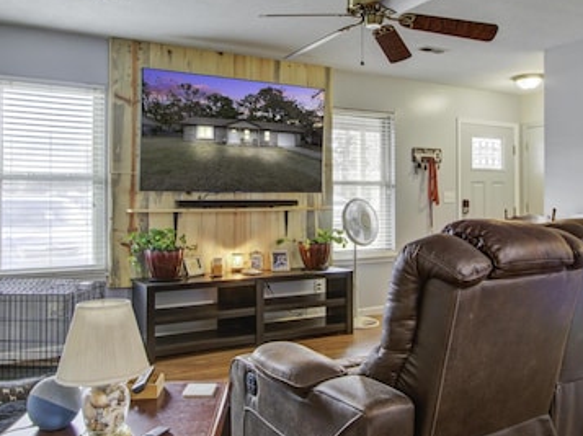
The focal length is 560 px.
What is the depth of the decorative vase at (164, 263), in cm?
444.9
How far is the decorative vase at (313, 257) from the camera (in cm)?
526.2
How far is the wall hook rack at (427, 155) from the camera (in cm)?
640.2
